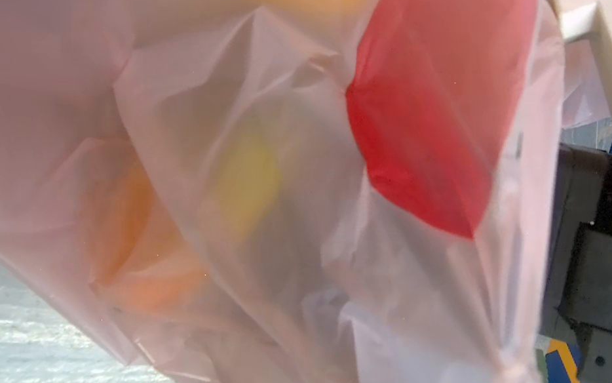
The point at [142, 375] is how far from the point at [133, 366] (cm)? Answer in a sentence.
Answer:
That's roughly 0.7 cm.
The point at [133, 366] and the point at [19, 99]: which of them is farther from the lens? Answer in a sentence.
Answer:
The point at [133, 366] sits farther back.
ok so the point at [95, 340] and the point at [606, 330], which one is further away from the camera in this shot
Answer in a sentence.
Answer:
The point at [95, 340] is further.
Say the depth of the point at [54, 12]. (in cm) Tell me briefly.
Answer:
Around 15.1 cm.
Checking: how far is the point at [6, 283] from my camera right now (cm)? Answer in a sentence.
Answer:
It's about 17.0 cm away.
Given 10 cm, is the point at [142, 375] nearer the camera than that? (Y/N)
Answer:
N
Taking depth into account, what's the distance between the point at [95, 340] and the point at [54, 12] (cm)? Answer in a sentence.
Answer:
They're about 11.3 cm apart.
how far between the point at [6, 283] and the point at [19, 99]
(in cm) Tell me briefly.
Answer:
Close to 5.9 cm.
